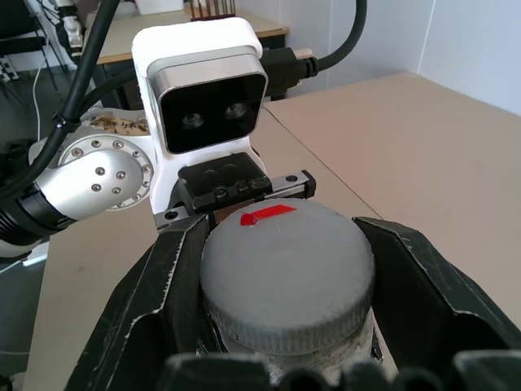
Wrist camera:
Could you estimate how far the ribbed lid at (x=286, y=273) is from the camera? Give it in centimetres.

8.0

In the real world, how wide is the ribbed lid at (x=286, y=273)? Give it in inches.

1.7

